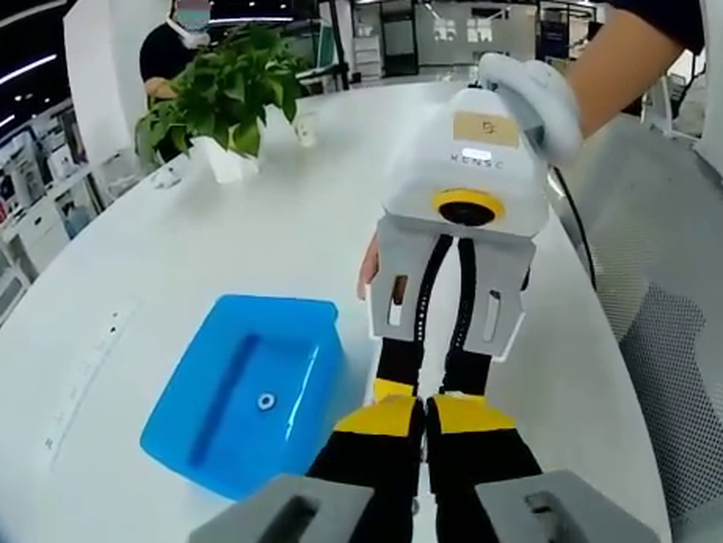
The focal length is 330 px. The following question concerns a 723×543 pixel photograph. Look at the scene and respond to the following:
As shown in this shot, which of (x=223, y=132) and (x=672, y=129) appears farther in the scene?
(x=672, y=129)

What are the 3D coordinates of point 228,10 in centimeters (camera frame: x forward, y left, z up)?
(384.1, 244.3, 409.9)

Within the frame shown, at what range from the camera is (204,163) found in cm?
89.6

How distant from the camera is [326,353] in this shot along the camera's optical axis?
0.250 m

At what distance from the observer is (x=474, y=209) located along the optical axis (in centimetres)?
11.7

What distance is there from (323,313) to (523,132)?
20.1 centimetres

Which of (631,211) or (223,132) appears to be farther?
(223,132)

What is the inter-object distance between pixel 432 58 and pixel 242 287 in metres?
6.312

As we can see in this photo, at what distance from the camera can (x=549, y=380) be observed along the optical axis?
22.0 centimetres

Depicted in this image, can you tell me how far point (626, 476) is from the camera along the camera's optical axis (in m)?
0.138

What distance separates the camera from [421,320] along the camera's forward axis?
0.167m

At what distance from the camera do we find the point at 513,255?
15.9 cm

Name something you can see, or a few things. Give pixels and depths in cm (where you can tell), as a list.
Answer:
- green potted plant (228, 99): 53.4 cm
- grey mesh chair (697, 374)

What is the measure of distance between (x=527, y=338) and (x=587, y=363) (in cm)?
5.8

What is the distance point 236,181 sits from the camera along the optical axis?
69.9cm

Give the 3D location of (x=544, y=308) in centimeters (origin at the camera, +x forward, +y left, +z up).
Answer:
(27.7, -17.1, -3.8)

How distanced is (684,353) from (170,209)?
2.906 ft

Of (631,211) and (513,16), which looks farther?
(513,16)
